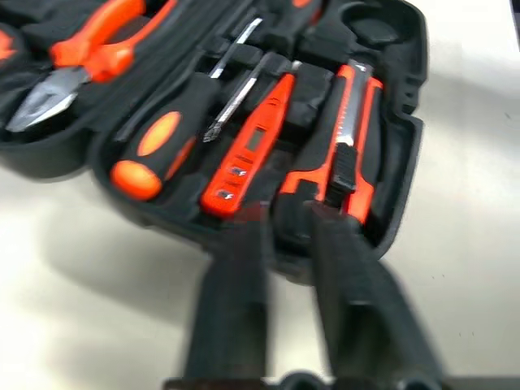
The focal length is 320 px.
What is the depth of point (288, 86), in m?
0.176
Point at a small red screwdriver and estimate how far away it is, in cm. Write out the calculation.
Position in the image: (248, 146)
Edge pixels: (237, 135), (268, 154)
Size in the image = √((268 − 237)² + (154 − 135)²) = 36 px
True size ≈ 1.8 cm
Depth = focal length × true size ÷ size in the image = 320 × 1.8 ÷ 36 = 16.0 cm
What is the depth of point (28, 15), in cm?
17.4
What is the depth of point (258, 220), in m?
0.086
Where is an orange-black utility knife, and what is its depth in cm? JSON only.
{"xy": [349, 138], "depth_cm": 15.1}
